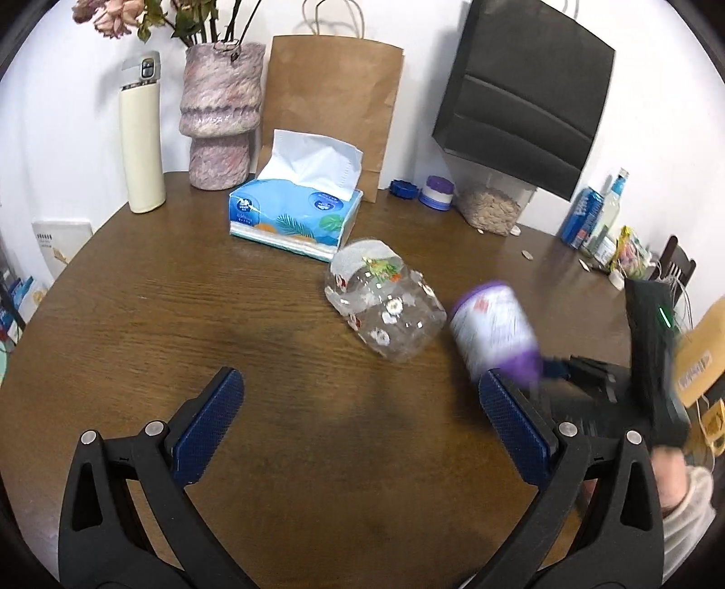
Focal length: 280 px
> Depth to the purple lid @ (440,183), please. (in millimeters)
Maybe 476 millimeters.
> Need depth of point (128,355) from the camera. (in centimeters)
About 16.7 centimeters.
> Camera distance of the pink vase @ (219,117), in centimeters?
It's 30.0 centimeters away.
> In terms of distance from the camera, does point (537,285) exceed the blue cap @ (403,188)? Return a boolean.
false
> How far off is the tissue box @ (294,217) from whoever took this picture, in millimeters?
The tissue box @ (294,217) sits about 272 millimeters away.
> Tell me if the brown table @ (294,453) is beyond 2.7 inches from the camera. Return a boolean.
true
